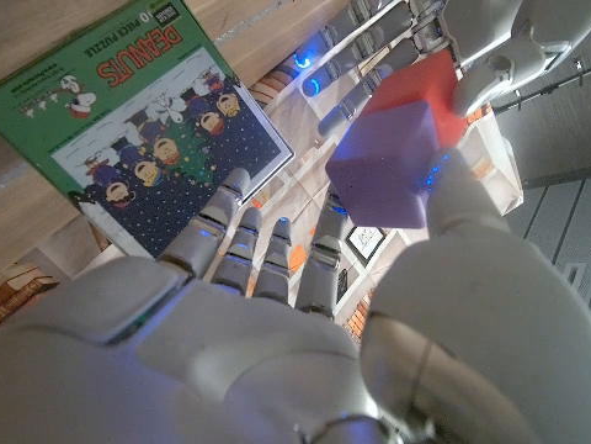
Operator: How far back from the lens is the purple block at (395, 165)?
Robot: 11.4 cm.
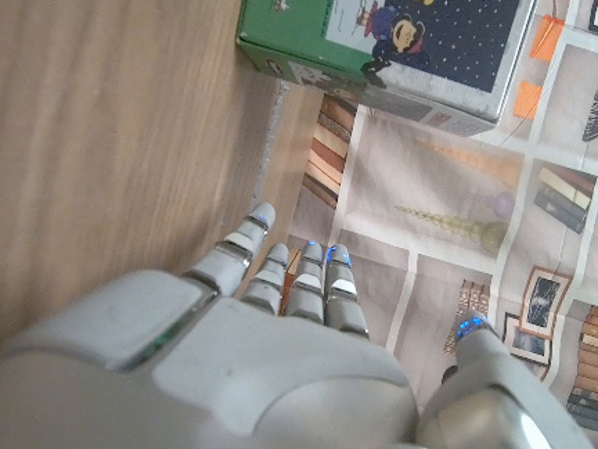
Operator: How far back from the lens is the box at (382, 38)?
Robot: 16.7 cm.
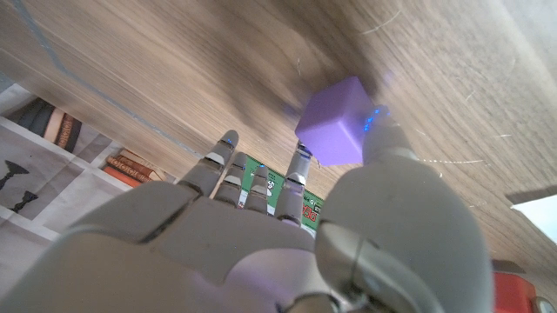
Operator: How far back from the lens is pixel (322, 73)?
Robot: 14.5 cm.
